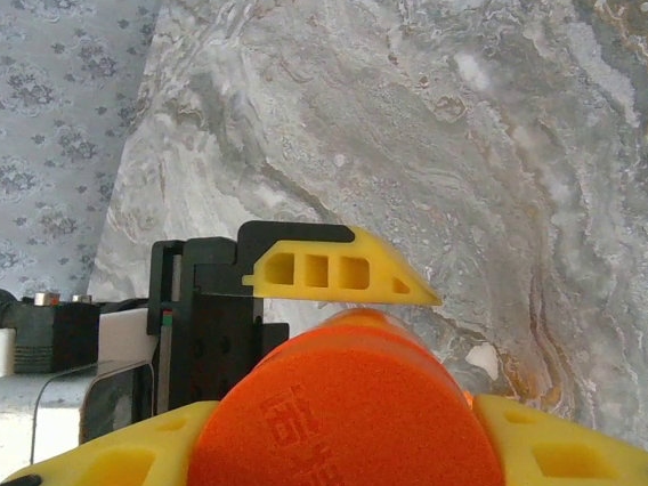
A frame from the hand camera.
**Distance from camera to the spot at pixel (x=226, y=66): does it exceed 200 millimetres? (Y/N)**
Y

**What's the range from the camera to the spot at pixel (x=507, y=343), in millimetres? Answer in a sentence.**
Relative to the camera, the spot at pixel (x=507, y=343) sits at a depth of 255 millimetres.

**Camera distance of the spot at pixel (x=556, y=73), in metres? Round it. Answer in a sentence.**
The spot at pixel (x=556, y=73) appears at a camera distance of 0.25 metres.

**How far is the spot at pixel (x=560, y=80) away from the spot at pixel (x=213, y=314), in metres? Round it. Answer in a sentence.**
Measured in 3D, the distance from the spot at pixel (x=560, y=80) to the spot at pixel (x=213, y=314) is 0.22 metres.

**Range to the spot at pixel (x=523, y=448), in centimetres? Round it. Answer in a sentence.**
The camera is separated from the spot at pixel (x=523, y=448) by 7 centimetres.

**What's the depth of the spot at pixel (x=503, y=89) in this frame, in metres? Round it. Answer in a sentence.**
In camera coordinates, the spot at pixel (x=503, y=89) has a depth of 0.27 metres.

